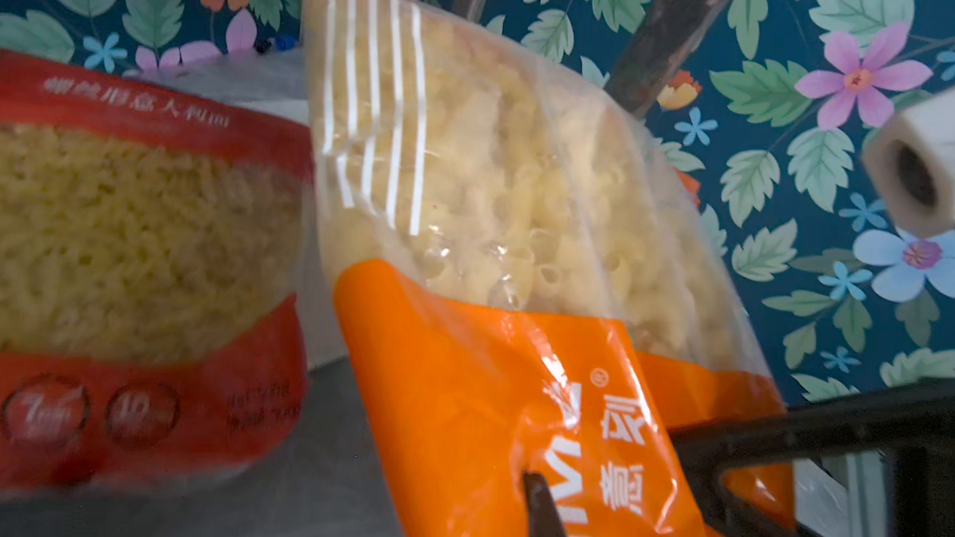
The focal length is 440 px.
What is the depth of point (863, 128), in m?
0.341
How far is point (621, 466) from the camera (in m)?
0.103
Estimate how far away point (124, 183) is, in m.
0.201
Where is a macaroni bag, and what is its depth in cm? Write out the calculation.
Location: (100, 205)
Endpoints: (104, 74), (104, 487)
Size in pixels = 487 - 74 = 413 px
Real size ≈ 18.4 cm
Depth = focal length × real size / size in pixels = 440 × 18.4 / 413 = 19.6 cm
